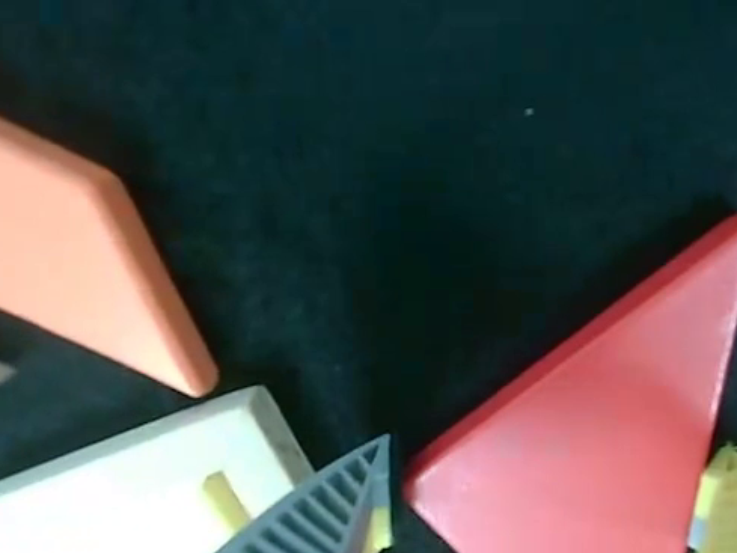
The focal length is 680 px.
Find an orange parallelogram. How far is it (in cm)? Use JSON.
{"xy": [58, 240], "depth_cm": 10.0}
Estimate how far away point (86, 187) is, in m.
0.096
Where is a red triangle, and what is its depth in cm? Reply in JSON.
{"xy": [602, 406], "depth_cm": 10.7}
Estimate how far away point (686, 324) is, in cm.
10.1
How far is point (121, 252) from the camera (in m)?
0.100
